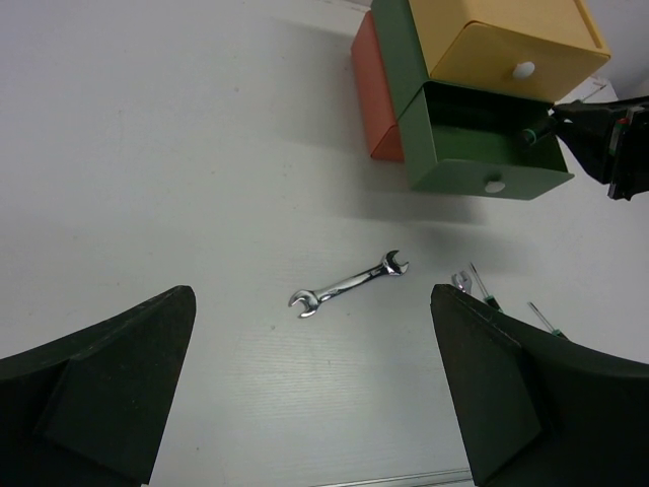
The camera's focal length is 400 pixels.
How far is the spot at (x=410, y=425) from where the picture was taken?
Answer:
~16.0 in.
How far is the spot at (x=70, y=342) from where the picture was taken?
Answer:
~3.6 in.
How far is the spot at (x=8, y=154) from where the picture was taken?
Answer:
~14.6 in.
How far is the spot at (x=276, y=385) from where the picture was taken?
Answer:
~14.8 in.
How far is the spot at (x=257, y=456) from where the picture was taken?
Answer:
~13.7 in.
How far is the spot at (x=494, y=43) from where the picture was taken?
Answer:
~14.4 in.
